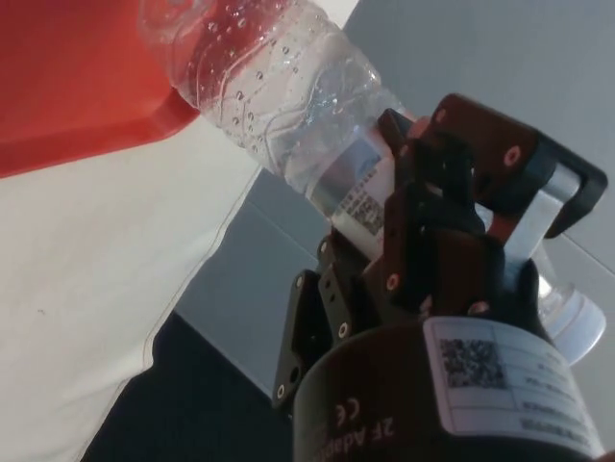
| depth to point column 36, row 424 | 64.1 cm |
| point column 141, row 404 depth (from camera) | 137.8 cm |
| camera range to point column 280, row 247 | 141.3 cm |
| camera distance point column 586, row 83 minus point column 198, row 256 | 39.1 cm |
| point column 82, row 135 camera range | 32.5 cm |
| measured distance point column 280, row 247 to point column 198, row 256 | 72.1 cm |
